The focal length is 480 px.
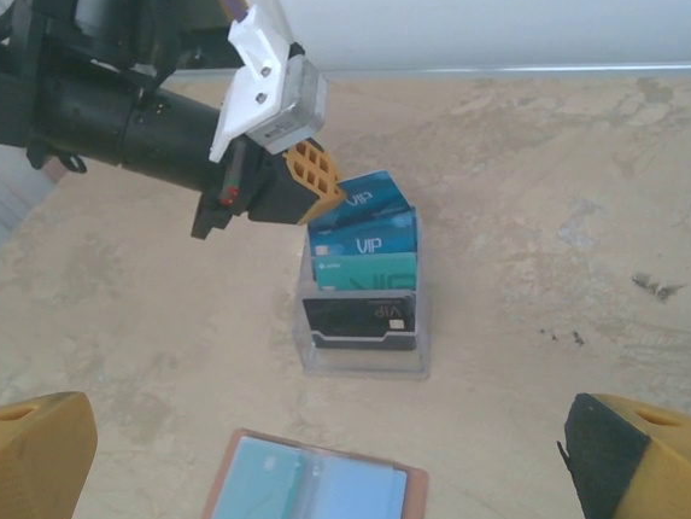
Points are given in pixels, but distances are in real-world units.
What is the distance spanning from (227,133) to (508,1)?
1.665ft

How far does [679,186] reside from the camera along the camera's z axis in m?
0.424

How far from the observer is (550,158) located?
0.483 meters

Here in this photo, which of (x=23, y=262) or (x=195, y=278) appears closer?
(x=195, y=278)

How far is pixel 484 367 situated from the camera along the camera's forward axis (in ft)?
1.230

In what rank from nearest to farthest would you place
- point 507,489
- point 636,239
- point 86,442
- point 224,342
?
point 86,442 < point 507,489 < point 636,239 < point 224,342

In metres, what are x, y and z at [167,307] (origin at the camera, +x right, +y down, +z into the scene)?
(-0.192, 0.051, 0.504)

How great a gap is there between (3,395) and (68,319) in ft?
0.320

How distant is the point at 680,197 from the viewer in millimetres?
417

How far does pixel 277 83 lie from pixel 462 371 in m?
0.257

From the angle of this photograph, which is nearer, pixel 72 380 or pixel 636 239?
pixel 636 239

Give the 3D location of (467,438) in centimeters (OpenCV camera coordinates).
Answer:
(8.7, 12.9, 34.8)

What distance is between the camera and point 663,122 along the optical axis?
471 millimetres

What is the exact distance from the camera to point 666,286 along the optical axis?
0.375 metres

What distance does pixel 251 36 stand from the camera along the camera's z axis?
0.246 m

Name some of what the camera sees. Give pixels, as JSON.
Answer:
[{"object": "clear plastic stand", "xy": [366, 365]}]

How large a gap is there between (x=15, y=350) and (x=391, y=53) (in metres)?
0.653

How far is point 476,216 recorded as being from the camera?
1.523ft
